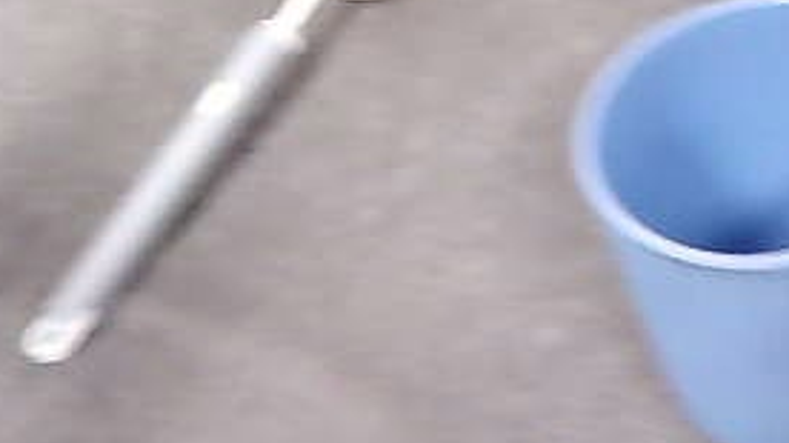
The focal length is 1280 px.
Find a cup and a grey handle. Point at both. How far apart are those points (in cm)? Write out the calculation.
Cup: pixel (767, 141), depth ≈ 34.4 cm
Grey handle: pixel (247, 84), depth ≈ 51.0 cm
Offset across the image ≈ 15.9 cm
Depth offset = 51.0 - 34.4 = 16.6 cm
Total distance = sqrt(offset across the image^2 + depth offset^2) = sqrt(15.9^2 + 16.6^2) = 23.0 cm
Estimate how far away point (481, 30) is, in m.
0.501
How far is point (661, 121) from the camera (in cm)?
33.0
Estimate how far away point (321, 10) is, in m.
0.536
